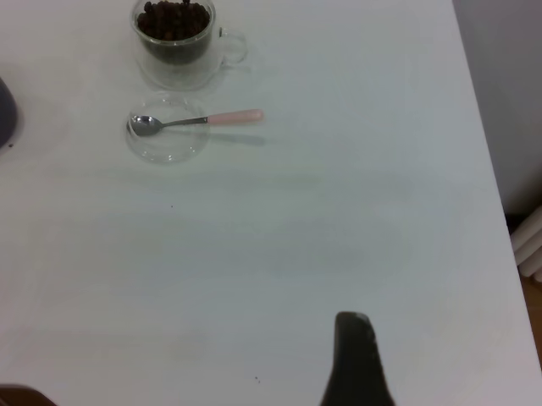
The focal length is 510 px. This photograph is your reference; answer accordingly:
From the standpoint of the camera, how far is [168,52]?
54.0 centimetres

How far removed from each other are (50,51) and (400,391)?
0.510 m

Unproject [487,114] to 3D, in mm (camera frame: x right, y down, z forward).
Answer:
(423, -179, 994)

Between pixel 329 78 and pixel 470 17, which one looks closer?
pixel 329 78

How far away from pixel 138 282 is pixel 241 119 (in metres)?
0.200

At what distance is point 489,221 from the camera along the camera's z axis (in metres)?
0.516

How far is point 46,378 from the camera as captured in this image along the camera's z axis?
0.427m

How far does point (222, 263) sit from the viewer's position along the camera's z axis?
48.1cm

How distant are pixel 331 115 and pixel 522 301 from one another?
265mm

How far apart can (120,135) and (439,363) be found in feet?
1.244

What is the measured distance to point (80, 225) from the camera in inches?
19.37

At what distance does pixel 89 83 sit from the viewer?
1.870ft

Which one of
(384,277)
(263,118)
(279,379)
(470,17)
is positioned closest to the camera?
(279,379)

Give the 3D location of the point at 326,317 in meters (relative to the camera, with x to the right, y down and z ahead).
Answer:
(0.054, 0.099, 0.462)

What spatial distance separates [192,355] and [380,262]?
0.193 metres

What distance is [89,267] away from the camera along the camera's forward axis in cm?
47.3

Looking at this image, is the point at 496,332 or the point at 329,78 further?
the point at 329,78

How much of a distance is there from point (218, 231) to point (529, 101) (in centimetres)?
73.4

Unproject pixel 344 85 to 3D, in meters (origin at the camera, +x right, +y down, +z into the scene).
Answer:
(0.089, -0.140, 0.588)

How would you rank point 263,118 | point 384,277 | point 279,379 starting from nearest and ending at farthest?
1. point 279,379
2. point 384,277
3. point 263,118

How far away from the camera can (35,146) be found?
1.736ft

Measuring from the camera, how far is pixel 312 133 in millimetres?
555
